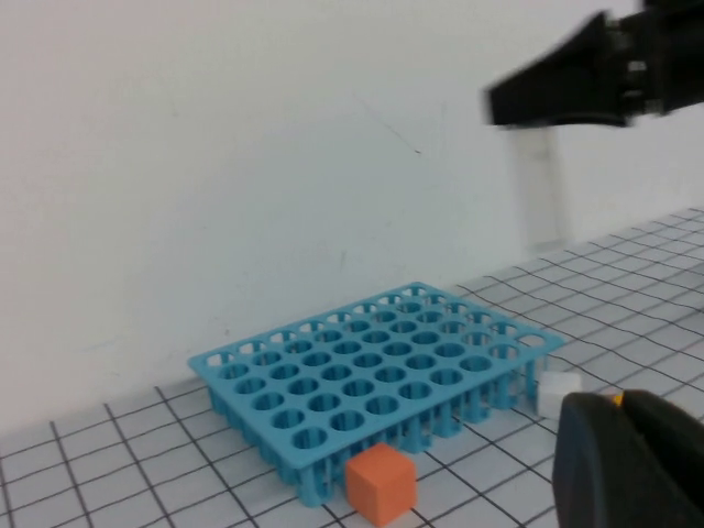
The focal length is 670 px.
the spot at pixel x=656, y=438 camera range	0.096 m.
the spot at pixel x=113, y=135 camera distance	0.579 m.
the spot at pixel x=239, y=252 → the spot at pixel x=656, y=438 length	0.601 m.
